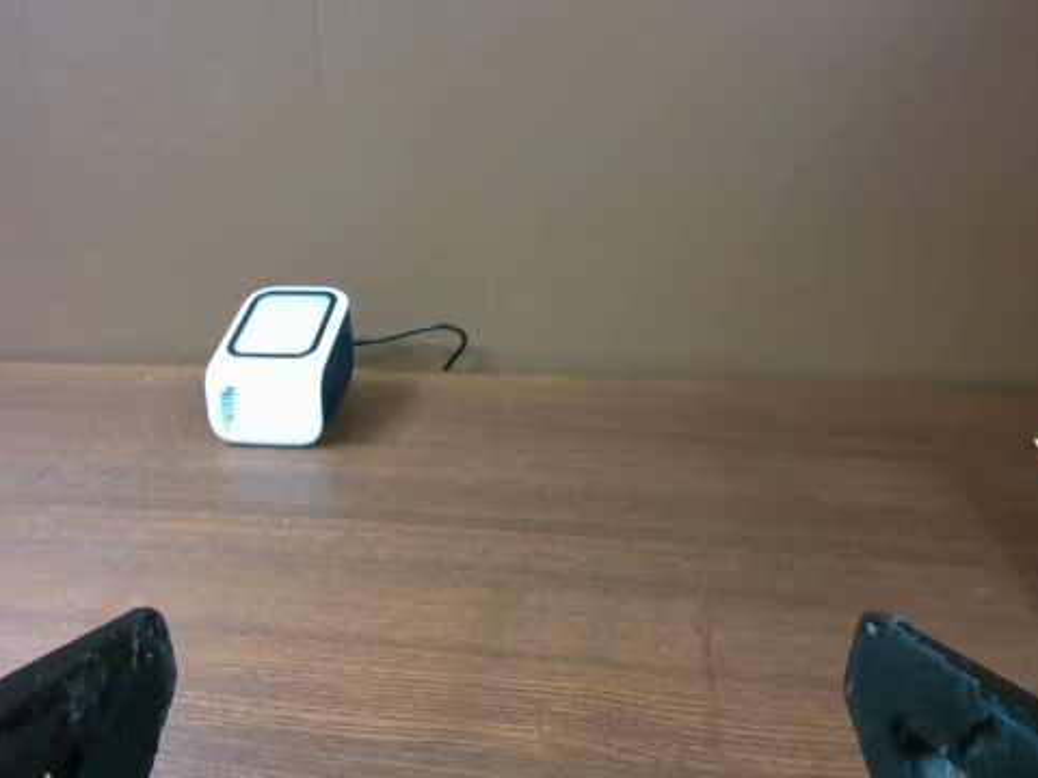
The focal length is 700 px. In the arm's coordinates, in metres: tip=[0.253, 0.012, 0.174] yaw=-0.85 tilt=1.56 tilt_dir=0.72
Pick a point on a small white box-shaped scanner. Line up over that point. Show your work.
Small white box-shaped scanner: pixel (280, 374)
Going straight down, the gripper lands: below the image
Offset right in the image ≈ -0.168 m
Offset up in the image ≈ 0.388 m
Image right, in the arm's axes = (cos(yaw), sin(yaw)) = (cos(-0.85), sin(-0.85)) = (0.660, -0.751)
Image up, in the arm's axes = (-sin(yaw), cos(yaw)) = (0.751, 0.660)
Move = offset right × image right + offset up × image up = -0.168 × (0.660, -0.751) + 0.388 × (0.751, 0.660) = (0.181, 0.382) m
New position = tip + move = (0.253, 0.012) + (0.181, 0.382) = (0.434, 0.394) m
Distance to move = √(0.181² + 0.382²) = 0.423 m
Lined up before the move (within 0.02 m)? 0.423 ≥ 0.02, so no
